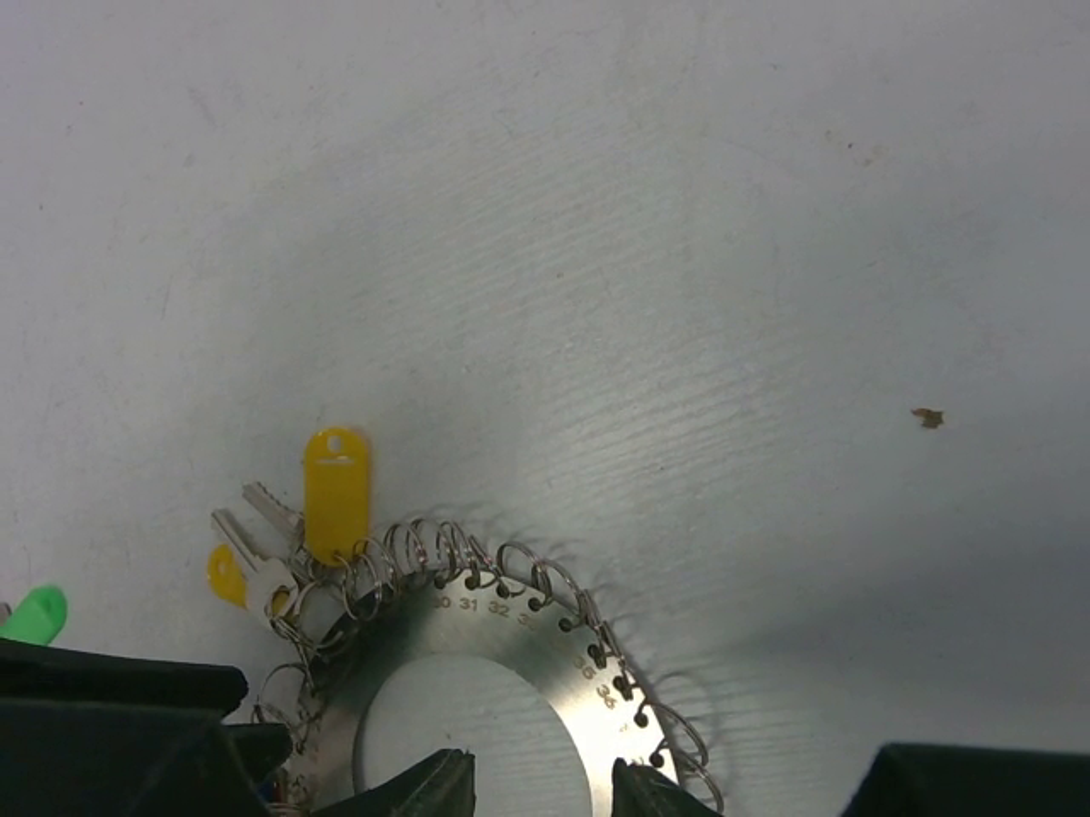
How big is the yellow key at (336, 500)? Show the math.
Physical span ≈ 4.6 cm
Edge pixels: (336, 428), (336, 564)
Apparent span = 564 − 428 = 136 px
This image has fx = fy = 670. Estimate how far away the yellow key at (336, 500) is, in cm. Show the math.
Depth = focal length × physical span / apparent span = 670 × 4.6 / 136 = 22.7 cm
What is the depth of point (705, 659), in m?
0.180
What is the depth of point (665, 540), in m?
0.184
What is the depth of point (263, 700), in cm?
24.6
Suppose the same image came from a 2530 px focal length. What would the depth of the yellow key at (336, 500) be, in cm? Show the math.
Depth = focal length × physical span / apparent span = 2530 × 4.6 / 136 = 85.6 cm
